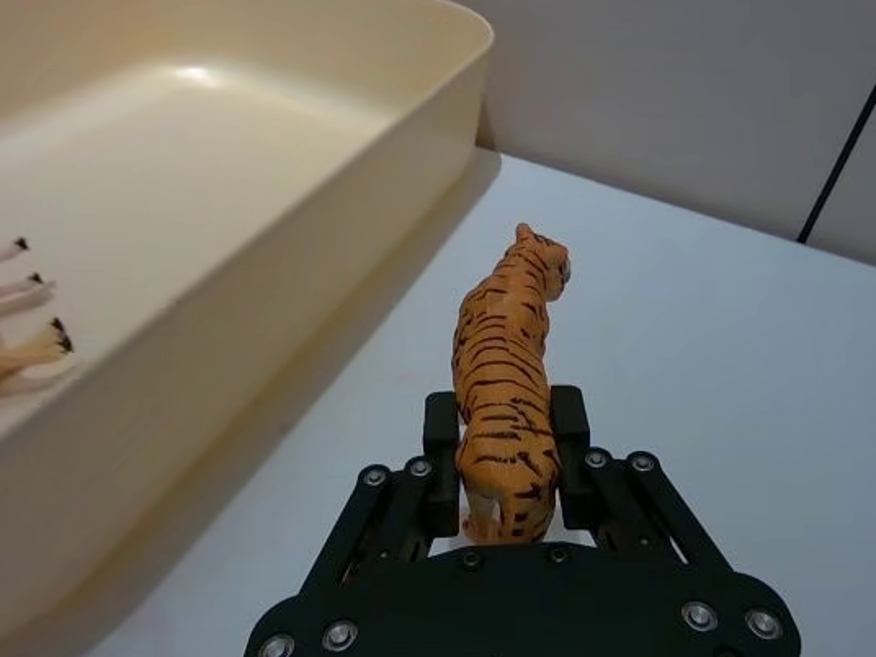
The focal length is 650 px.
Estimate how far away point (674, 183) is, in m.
0.374
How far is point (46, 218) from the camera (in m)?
0.311
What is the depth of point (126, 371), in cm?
15.8
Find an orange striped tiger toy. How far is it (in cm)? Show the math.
Location: (505, 375)
Edge pixels: (453, 381), (550, 386)
Apparent span = √((550 - 453)² + (386 - 381)²) = 97 px
Actual span ≈ 2.5 cm
Distance = focal length · actual span / apparent span = 650 · 2.5 / 97 = 16.8 cm
